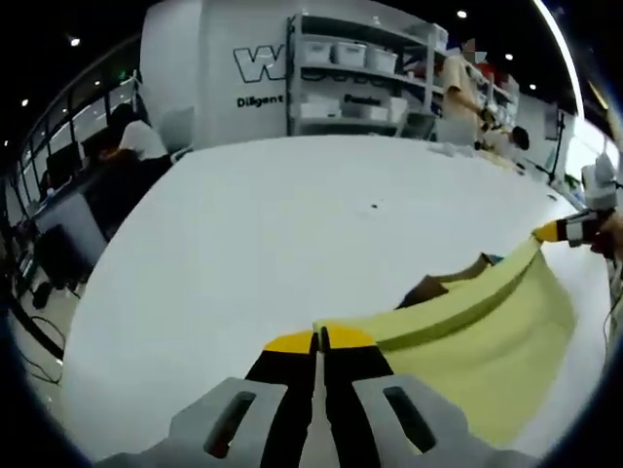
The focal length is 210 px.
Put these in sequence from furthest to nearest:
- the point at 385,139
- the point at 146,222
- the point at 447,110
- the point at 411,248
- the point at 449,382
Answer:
1. the point at 447,110
2. the point at 385,139
3. the point at 146,222
4. the point at 411,248
5. the point at 449,382

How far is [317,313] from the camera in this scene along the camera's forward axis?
173mm

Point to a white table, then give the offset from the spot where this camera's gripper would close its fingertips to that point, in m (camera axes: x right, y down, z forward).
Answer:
[273,224], offset (-0.056, -0.063, 0.155)

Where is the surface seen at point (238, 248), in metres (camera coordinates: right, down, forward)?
(-0.094, 0.018, 0.240)

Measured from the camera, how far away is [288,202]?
0.33 metres

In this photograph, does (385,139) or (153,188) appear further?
(385,139)

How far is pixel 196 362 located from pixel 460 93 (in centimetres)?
168.7

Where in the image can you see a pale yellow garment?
[487, 336]

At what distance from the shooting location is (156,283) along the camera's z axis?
18.5cm

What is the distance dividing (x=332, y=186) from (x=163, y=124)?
1987 mm

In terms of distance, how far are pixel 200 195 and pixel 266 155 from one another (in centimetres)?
26.5

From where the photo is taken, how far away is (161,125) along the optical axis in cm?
133.7

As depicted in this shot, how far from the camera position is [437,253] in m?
0.23

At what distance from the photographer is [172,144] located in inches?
56.13

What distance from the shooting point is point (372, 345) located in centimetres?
8.3

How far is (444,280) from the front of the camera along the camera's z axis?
0.628 ft

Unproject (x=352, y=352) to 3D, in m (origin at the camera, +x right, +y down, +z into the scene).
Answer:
(0.016, 0.052, 0.079)

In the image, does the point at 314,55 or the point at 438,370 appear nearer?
the point at 438,370

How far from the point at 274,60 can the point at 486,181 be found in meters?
2.37
